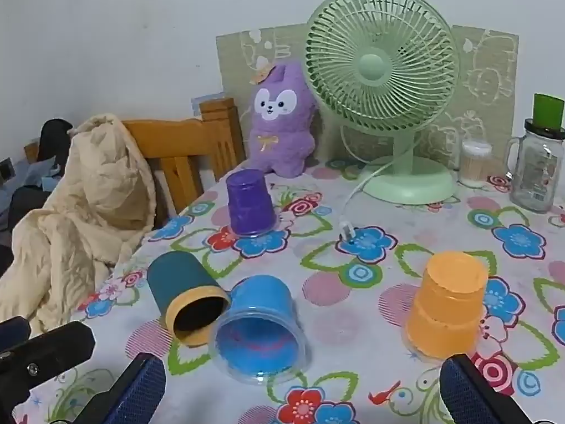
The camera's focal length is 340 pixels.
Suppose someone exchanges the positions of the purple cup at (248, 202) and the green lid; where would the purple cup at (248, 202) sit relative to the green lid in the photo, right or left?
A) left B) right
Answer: B) right
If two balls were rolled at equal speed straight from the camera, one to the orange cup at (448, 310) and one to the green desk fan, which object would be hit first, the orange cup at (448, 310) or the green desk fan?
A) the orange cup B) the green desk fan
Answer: A) the orange cup
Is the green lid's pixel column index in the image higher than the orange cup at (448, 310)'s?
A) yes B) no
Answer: A) yes
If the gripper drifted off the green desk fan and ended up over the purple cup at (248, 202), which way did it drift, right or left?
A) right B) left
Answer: B) left
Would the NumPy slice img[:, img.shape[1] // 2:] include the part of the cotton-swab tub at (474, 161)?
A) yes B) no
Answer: A) yes
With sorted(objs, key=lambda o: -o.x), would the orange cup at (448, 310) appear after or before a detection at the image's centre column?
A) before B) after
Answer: A) before
